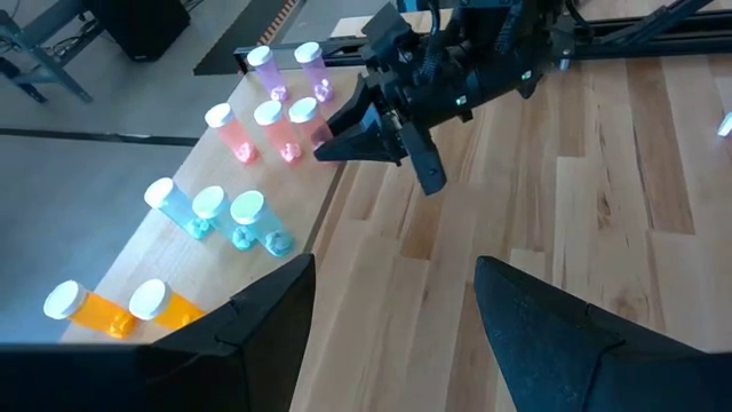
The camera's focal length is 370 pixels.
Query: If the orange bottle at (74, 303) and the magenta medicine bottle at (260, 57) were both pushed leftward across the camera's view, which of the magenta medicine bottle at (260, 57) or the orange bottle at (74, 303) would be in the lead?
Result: The orange bottle.
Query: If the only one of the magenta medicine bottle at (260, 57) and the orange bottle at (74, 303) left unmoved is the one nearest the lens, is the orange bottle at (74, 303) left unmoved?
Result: Yes.
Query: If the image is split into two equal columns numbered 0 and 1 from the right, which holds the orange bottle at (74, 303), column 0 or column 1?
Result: Column 1.
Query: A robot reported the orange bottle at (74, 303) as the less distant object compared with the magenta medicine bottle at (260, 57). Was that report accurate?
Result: Yes.
